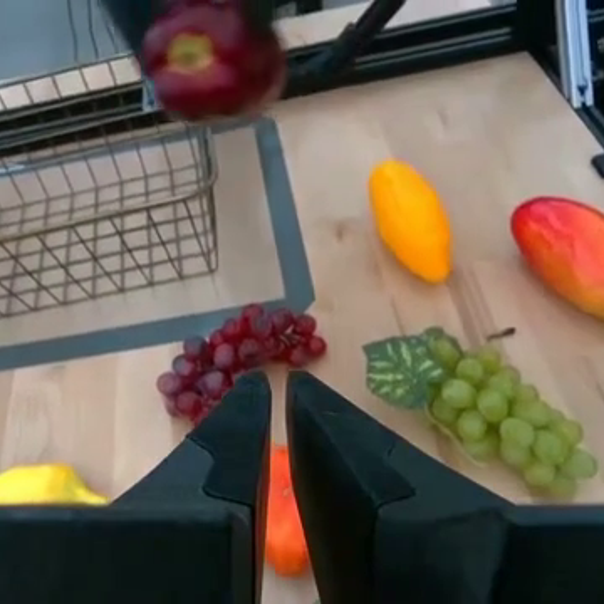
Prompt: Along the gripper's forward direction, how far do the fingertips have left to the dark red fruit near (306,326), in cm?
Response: 29.3 cm

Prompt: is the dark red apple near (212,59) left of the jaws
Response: yes

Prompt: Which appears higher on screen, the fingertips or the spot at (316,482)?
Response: the fingertips

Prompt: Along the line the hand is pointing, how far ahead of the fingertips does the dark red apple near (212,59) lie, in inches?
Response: 6.1 in

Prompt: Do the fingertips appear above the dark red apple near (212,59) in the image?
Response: no

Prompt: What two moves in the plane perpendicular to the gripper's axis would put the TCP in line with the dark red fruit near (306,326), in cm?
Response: right: 5.1 cm; down: 10.2 cm

